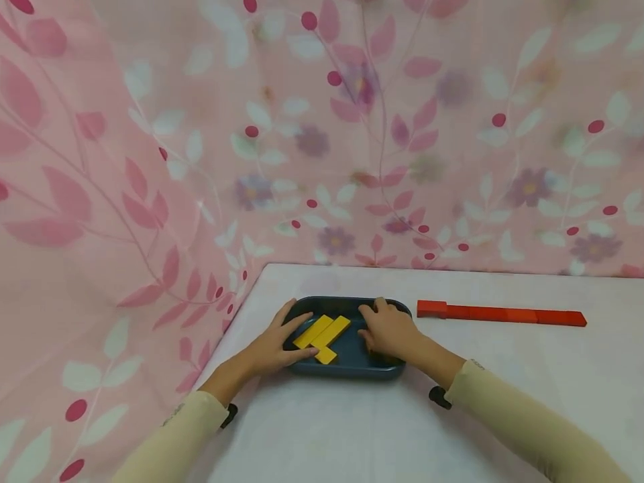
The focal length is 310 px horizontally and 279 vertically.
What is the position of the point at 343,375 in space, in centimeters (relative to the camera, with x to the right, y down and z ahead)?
(3.9, 26.1, 55.0)

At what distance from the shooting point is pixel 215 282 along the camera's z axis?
1.944 feet

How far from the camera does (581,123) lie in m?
0.471

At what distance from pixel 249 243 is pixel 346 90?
1.420 ft

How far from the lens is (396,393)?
516mm

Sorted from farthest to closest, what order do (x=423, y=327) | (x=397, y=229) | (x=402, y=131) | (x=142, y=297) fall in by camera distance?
(x=397, y=229) > (x=423, y=327) > (x=402, y=131) > (x=142, y=297)

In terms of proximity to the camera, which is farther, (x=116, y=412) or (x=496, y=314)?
(x=496, y=314)

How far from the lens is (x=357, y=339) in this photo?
59.3 centimetres

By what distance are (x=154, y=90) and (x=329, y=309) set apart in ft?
1.658

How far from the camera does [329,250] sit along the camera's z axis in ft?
2.592

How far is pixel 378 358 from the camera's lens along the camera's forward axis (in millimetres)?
551

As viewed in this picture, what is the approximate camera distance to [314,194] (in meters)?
0.695

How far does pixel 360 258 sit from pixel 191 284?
15.54 inches

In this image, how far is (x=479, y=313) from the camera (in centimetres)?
59.8

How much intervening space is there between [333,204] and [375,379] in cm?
39.6

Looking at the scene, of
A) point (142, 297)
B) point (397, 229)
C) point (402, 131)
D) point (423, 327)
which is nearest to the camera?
point (142, 297)

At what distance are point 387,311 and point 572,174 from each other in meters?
0.448

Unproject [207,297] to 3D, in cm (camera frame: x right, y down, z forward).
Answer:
(-19.6, 10.9, 58.0)

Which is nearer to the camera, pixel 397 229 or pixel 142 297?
pixel 142 297

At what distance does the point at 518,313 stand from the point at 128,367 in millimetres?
660

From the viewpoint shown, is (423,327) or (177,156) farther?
(423,327)

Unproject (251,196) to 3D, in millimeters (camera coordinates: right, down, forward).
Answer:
(-152, -109, 715)

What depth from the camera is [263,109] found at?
588 mm
